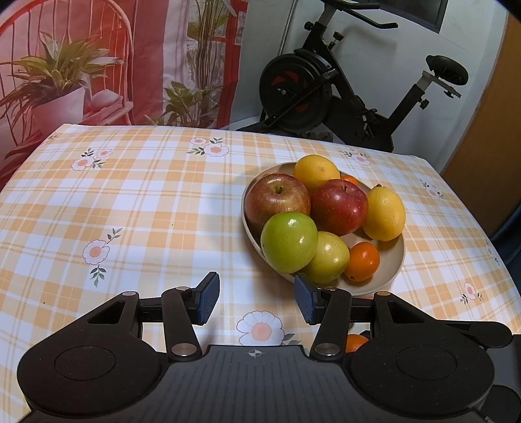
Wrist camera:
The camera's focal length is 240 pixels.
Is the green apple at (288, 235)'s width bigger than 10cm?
nope
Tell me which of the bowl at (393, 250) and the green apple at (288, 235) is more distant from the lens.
The bowl, I'd say.
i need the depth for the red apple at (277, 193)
I'd estimate 22.8cm.
